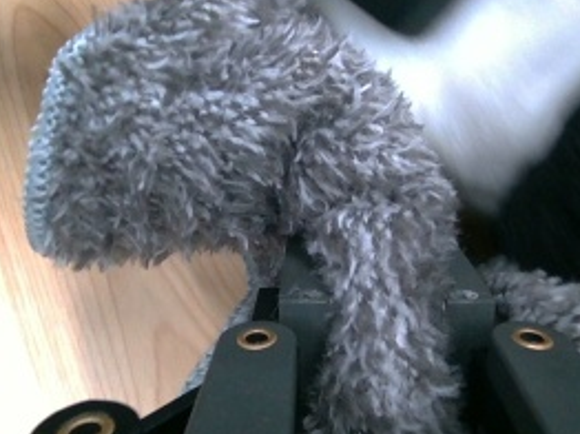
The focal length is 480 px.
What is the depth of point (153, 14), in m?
0.09
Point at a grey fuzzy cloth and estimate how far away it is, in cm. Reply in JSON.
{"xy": [229, 136], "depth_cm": 8.9}
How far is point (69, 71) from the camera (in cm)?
9.2
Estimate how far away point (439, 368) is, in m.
0.07
